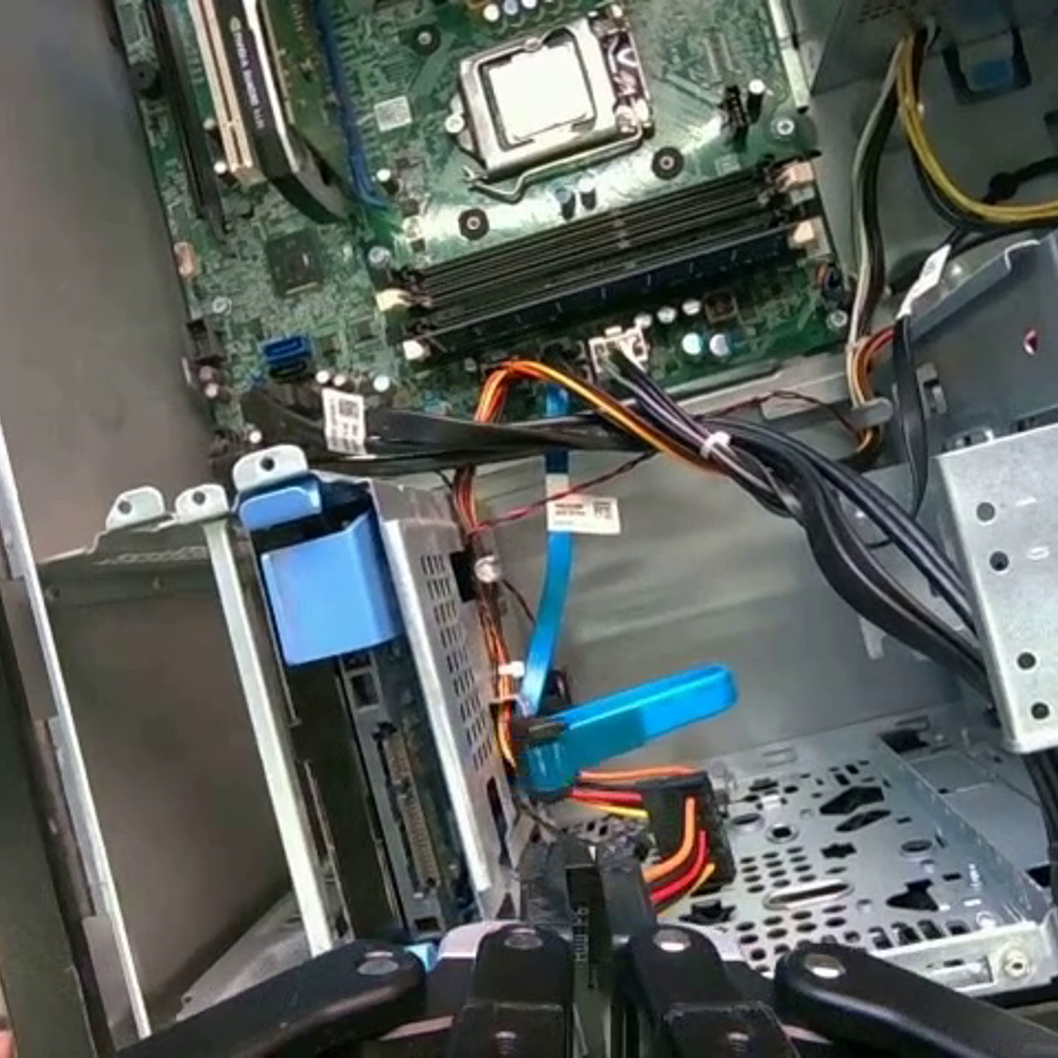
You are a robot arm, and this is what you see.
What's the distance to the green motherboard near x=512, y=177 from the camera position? It's about 32.9 cm away.
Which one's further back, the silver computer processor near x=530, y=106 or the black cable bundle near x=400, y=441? My answer is the silver computer processor.
